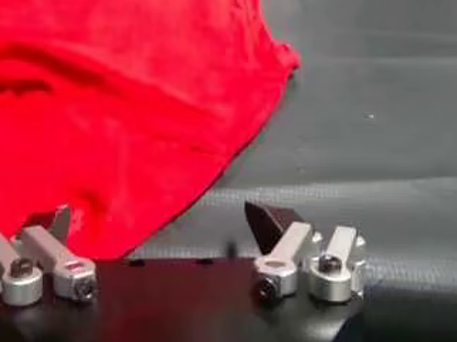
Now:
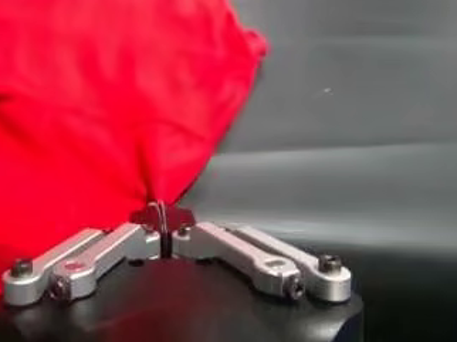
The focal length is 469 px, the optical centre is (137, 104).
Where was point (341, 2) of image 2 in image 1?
[381, 17]
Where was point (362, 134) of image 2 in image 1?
[404, 163]
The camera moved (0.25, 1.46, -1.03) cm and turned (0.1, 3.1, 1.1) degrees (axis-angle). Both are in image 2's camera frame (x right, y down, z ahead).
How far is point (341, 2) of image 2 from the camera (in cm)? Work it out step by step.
Match in image 1: (381, 17)
Lens distortion: small
Without the rotation = (381, 17) rotated by (-0.1, -3.1, -1.1) degrees = (348, 16)
Parallax in y = 16 - 2 = 14 px
Pixels from centre = 16 - 104 = -88 px
Depth = (focal length · move down - pixels from centre · move ahead) / parallax = (469 · 1.46 - (-88) · (-1.03)) / 14 = (684.74 - 90.64) / 14 = 594.1 / 14 = 42.4 cm
